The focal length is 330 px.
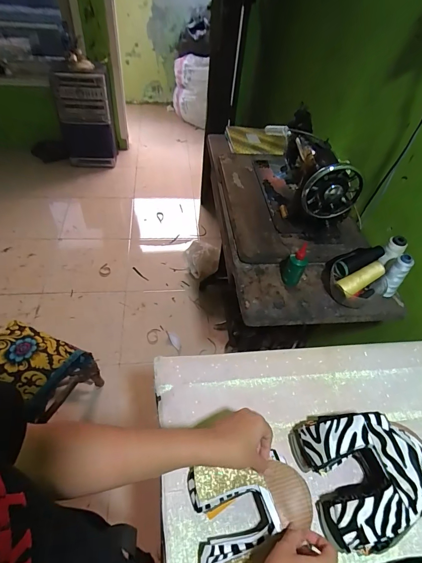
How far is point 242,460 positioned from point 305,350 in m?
0.300

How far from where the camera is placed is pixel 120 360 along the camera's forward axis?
1427 mm

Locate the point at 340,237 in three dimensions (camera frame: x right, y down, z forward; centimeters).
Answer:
(34.5, -11.7, 87.6)

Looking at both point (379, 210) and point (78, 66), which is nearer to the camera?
point (379, 210)

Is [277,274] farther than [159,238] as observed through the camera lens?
No

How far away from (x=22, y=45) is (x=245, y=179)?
2.089m

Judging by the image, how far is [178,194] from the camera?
246.1cm

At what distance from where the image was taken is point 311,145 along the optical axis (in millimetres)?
827

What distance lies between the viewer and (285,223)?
2.940 ft

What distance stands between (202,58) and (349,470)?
279.3 cm

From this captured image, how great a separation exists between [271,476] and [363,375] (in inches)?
11.19

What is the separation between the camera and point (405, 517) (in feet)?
1.398

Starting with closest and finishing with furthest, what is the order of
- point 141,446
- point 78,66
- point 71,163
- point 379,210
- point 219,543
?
point 141,446, point 219,543, point 379,210, point 78,66, point 71,163

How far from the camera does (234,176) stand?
1019 mm

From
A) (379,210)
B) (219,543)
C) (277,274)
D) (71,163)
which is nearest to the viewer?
(219,543)

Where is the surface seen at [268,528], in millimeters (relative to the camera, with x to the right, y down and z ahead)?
(76, 327, 434)

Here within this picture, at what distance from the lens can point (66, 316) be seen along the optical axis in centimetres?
154.6

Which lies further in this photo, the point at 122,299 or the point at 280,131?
the point at 122,299

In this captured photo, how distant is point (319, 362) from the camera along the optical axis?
641 mm

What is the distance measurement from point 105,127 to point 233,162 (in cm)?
138.6

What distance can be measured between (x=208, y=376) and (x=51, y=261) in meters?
1.441

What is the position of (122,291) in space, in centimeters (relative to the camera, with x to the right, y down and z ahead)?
(-45.0, 5.3, 167.6)

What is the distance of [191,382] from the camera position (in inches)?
23.49
